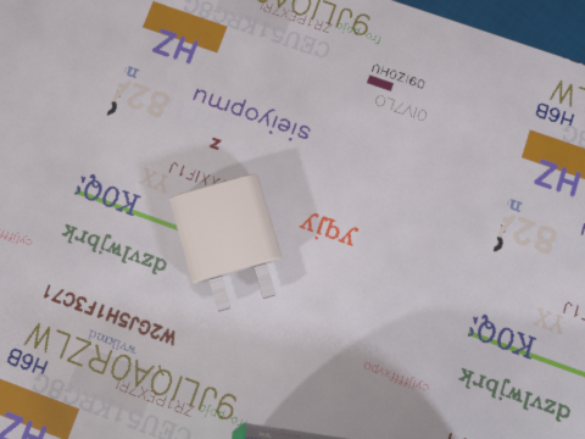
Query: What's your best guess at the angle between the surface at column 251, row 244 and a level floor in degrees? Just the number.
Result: 0
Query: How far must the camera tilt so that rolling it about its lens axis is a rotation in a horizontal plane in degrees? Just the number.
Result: 10
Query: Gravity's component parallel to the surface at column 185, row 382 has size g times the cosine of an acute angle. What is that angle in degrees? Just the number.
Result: 90
